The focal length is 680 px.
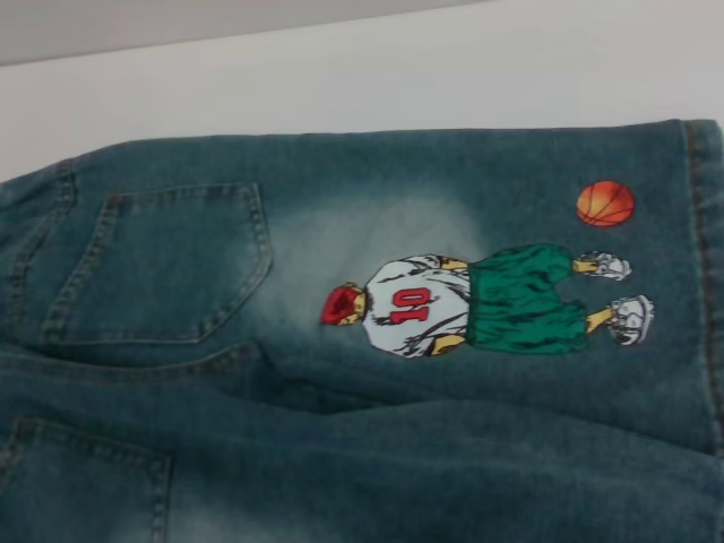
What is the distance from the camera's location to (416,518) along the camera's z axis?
285 mm

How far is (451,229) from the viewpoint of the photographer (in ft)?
1.186

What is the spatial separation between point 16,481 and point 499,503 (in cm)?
25.6

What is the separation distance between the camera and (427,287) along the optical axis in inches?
13.70

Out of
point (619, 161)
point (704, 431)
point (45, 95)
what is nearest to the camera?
point (704, 431)

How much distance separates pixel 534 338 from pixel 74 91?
451 millimetres

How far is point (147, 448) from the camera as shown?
0.343 m

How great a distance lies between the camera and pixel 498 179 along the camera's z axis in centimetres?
36.9

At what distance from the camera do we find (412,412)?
0.306 m

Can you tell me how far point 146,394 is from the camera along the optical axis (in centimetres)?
35.3

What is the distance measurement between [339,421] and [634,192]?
18.0 cm

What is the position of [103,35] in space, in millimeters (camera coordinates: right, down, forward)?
(-211, -189, 549)

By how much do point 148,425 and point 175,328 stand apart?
0.194ft

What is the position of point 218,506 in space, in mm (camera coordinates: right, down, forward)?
(-70, 108, 318)

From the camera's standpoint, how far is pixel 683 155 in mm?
340

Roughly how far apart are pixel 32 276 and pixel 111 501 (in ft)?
0.551

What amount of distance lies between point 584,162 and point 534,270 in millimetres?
69

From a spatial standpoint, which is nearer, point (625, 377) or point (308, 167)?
point (625, 377)

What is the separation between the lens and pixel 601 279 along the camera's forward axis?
1.049 ft

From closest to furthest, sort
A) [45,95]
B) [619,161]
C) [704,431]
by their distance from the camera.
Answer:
[704,431] → [619,161] → [45,95]

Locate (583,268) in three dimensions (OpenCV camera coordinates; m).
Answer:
(0.101, -0.002, 0.325)

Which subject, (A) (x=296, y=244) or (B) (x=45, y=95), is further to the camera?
(B) (x=45, y=95)

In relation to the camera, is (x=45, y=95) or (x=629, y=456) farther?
(x=45, y=95)
